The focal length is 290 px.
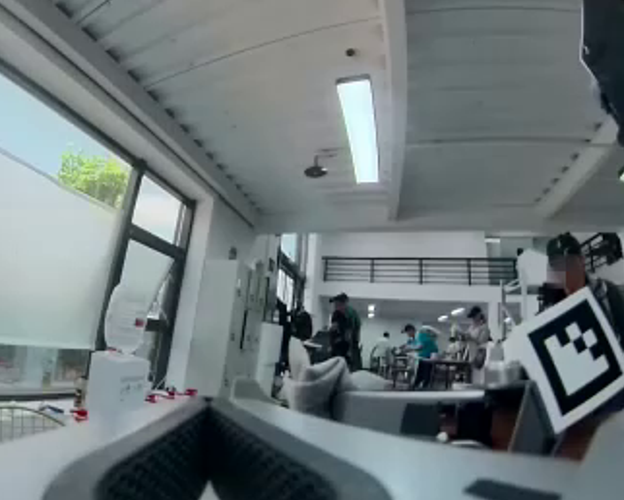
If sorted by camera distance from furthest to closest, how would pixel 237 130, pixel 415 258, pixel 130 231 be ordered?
pixel 415 258 → pixel 237 130 → pixel 130 231

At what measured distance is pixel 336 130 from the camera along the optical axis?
8.234 ft

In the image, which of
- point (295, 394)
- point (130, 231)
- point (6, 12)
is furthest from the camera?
point (130, 231)

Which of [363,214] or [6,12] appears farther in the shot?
[363,214]

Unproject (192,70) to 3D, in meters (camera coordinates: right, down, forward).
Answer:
(-0.767, -1.310, 1.787)

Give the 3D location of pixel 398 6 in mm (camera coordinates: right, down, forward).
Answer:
(510, -1175, 1273)

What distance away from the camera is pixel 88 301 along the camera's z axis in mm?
1794

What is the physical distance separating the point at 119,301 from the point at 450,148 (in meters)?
3.024

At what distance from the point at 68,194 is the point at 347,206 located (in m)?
3.214

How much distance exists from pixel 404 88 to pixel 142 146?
6.706ft

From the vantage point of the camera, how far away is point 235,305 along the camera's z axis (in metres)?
2.759

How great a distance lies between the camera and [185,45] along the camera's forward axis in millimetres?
1578

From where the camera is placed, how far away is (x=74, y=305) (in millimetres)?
1667

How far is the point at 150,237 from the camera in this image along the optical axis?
2487 mm

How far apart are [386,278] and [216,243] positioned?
4394mm

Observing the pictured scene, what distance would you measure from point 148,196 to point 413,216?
10.116ft

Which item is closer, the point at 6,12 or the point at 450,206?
the point at 6,12

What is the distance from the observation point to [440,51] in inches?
68.83

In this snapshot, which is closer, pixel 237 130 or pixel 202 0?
pixel 202 0

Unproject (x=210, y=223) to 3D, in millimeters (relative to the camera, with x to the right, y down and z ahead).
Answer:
(-1093, -295, 3062)

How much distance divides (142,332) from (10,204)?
1236 millimetres

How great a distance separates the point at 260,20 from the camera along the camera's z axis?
1485mm

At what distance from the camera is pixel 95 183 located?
6.137 ft
